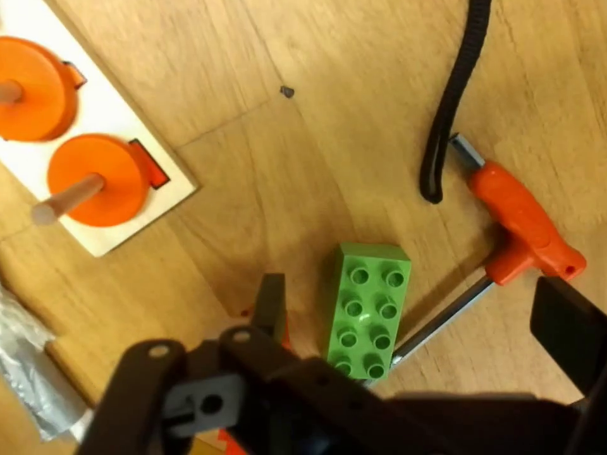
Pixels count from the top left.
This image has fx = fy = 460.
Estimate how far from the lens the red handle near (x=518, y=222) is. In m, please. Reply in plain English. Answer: The camera is separated from the red handle near (x=518, y=222) by 0.203 m.
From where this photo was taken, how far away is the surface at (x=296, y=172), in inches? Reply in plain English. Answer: The surface at (x=296, y=172) is at a depth of 8.2 in.
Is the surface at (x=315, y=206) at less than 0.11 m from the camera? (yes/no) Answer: no
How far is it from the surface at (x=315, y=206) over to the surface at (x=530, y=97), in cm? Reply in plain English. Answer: Taking depth into account, the surface at (x=315, y=206) and the surface at (x=530, y=97) are 10.7 cm apart.
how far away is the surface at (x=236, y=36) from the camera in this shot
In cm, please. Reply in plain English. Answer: In camera coordinates, the surface at (x=236, y=36) has a depth of 18.9 cm.
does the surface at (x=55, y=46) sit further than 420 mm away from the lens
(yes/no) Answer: no
